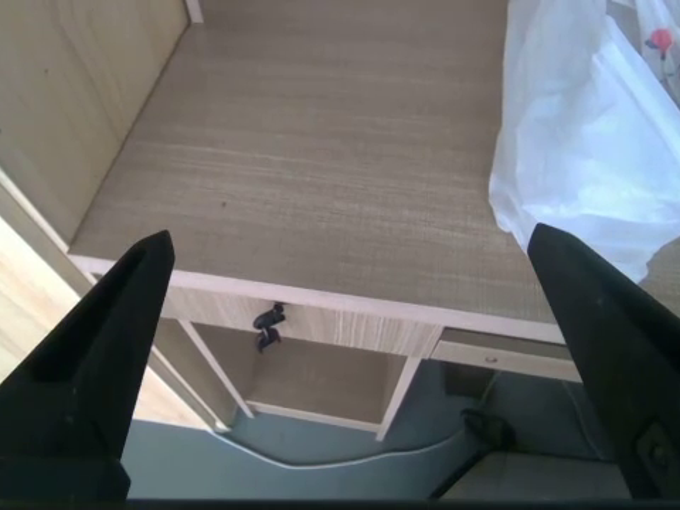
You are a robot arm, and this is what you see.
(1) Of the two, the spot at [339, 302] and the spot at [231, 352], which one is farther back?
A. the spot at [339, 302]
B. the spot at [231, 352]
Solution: B.
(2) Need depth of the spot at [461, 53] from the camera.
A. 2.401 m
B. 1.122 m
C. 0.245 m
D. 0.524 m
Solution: D.
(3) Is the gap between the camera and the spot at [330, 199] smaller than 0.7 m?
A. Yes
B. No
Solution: A.
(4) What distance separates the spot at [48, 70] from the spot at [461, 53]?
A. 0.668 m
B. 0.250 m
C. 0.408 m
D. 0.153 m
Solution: C.
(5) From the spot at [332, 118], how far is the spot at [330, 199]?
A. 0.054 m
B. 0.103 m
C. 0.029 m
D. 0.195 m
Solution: B.
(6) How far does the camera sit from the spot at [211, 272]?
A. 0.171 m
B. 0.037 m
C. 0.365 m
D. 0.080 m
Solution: C.
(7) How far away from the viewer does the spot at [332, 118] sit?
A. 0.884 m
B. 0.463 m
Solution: B.
